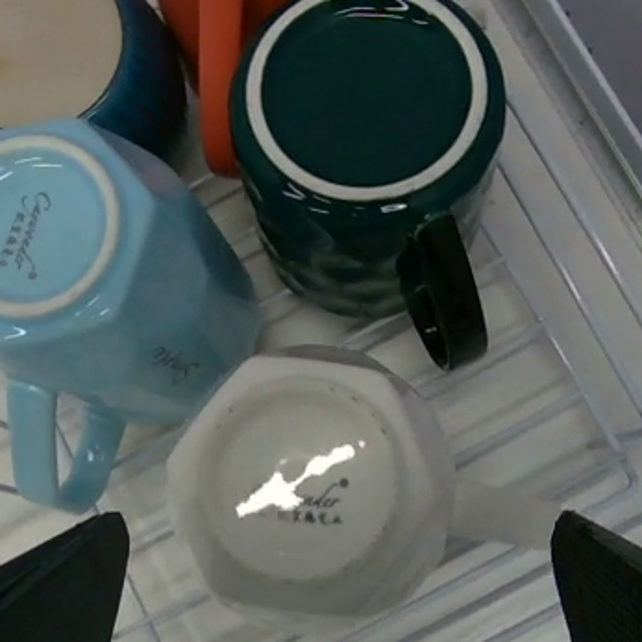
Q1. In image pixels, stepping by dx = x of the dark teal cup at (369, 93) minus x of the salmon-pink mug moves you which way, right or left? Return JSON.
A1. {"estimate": "right"}

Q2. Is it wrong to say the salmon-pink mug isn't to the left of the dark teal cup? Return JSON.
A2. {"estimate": "yes"}

